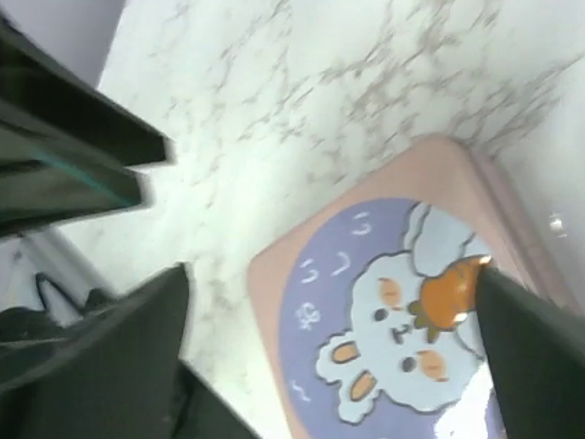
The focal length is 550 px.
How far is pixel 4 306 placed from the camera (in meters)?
0.784

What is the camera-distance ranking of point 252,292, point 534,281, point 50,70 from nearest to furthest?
point 50,70 < point 534,281 < point 252,292

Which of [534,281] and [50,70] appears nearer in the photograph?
[50,70]

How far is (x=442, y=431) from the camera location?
10.93 inches

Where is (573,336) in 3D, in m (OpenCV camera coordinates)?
(0.049, 0.021, 0.092)

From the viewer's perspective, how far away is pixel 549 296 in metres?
0.273

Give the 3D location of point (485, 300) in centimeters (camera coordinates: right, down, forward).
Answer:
(5.0, 2.1, 13.8)

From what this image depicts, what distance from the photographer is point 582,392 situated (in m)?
0.083

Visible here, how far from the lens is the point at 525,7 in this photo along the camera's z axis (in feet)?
1.082

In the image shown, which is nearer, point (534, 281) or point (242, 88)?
point (534, 281)

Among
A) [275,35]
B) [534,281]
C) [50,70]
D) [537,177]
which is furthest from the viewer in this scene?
[275,35]

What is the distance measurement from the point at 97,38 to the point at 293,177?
42.7cm

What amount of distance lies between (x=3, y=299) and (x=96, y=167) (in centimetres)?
69.0

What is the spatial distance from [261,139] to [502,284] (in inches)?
14.58

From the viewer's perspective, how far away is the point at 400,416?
0.295 m

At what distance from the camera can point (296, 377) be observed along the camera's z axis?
346 mm

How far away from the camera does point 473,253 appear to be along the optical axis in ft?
0.907

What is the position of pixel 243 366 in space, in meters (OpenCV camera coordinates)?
(-0.040, 0.123, 0.465)

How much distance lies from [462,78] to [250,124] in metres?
0.202

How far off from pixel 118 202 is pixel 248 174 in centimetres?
27.7

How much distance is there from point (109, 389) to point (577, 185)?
0.284 meters

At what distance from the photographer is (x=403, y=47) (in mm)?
389

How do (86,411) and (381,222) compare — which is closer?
(86,411)
